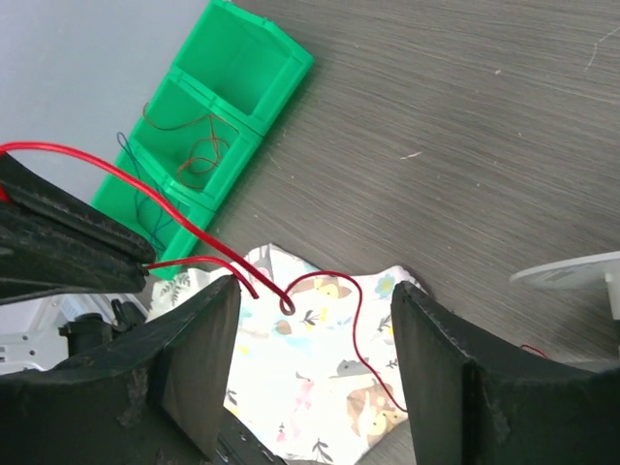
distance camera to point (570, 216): 38 cm
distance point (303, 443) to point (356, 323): 14 cm
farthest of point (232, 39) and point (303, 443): point (232, 39)
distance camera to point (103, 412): 6 cm
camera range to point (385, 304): 43 cm
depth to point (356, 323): 44 cm
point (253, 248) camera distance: 56 cm
